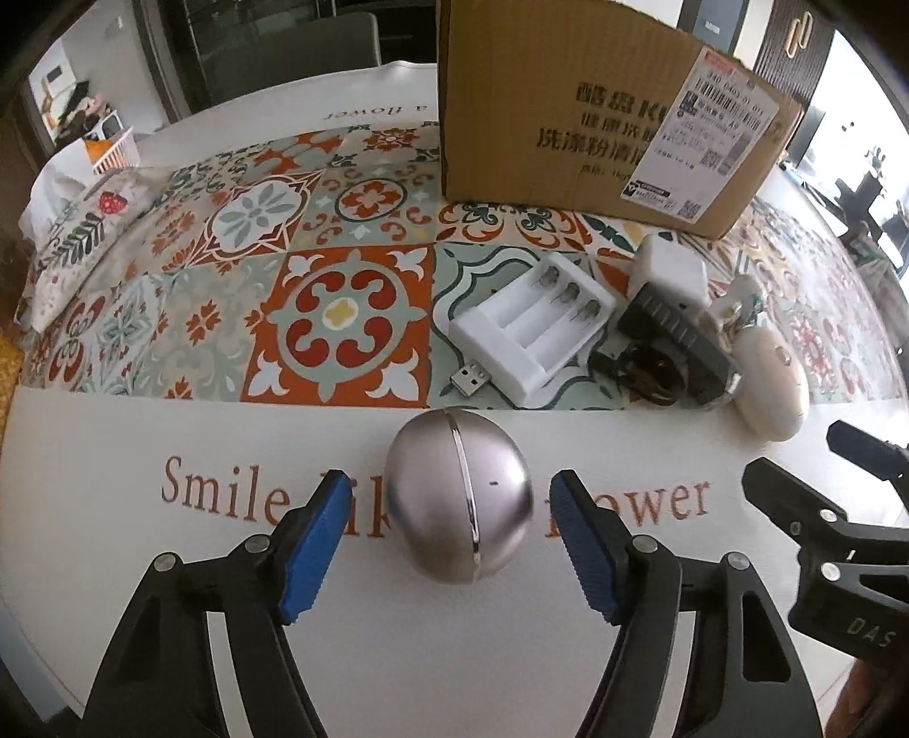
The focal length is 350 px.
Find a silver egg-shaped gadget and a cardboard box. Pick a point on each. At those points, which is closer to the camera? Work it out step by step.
Silver egg-shaped gadget: pixel (459, 493), depth ≈ 10.8 cm
Cardboard box: pixel (591, 106), depth ≈ 13.1 cm
Comparison: 10.8 < 13.1
Answer: silver egg-shaped gadget
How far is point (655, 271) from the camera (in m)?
0.152
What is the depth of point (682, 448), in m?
0.144
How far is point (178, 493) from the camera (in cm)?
13.0
